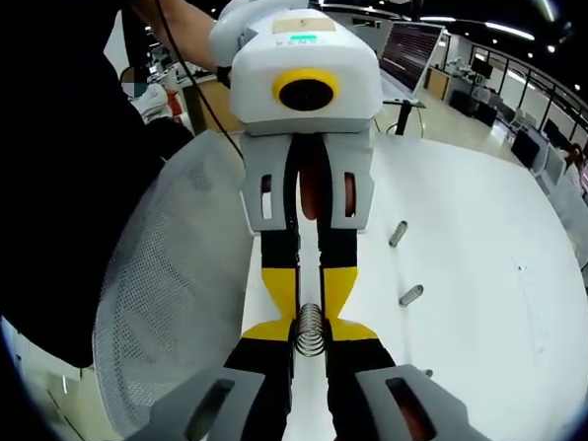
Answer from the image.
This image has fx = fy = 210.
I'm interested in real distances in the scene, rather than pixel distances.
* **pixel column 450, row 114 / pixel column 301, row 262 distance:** 435.7 cm
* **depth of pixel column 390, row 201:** 38.7 cm
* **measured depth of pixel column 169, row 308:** 23.8 cm
